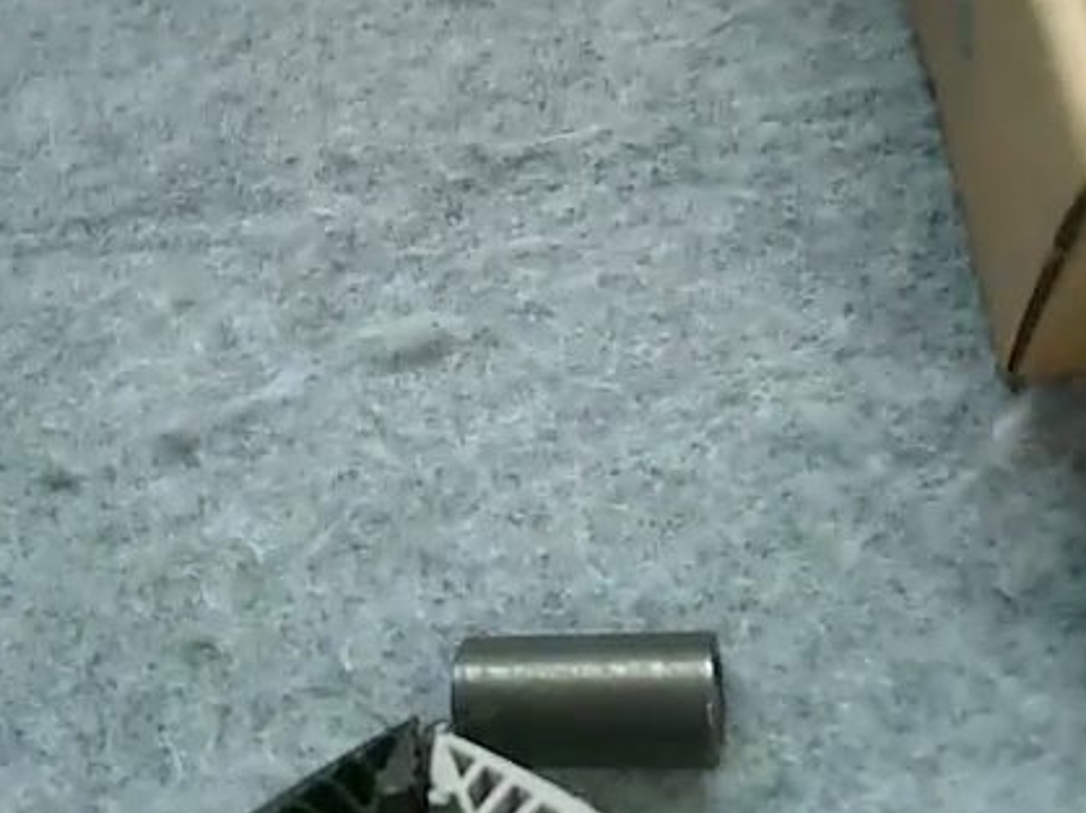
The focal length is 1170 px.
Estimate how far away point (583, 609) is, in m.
0.17
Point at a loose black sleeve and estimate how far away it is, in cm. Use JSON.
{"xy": [588, 700], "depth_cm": 14.7}
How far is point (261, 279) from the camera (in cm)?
19.8
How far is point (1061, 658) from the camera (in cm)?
14.8
